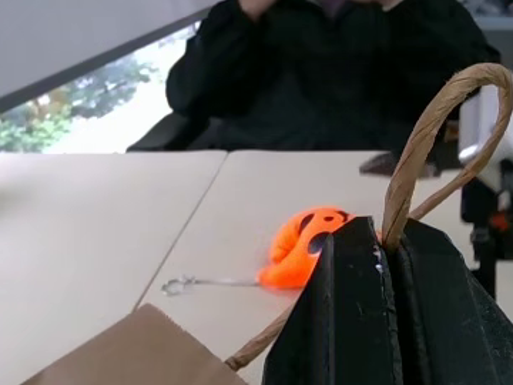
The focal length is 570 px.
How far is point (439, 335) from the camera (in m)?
0.066
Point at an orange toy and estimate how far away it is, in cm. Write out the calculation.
Pixel: (298, 243)
Edge pixels: (271, 288), (327, 207)
Size in the image = sqrt((327 - 271)**2 + (288 - 207)**2) = 98 px
Physical size ~ 7.5 cm
Distance = focal length * physical size / size in the image = 570 * 7.5 / 98 = 43.6 cm
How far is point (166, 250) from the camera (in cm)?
48.2
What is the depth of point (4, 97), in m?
1.029
